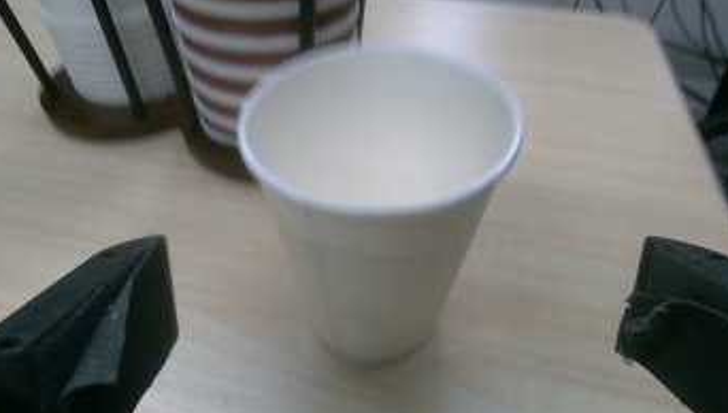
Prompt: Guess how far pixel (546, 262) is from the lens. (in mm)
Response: 200 mm

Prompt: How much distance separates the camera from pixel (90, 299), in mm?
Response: 60 mm

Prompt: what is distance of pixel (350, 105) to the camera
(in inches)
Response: 5.9 in

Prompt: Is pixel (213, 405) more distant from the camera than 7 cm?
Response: yes

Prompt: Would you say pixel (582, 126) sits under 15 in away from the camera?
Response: yes

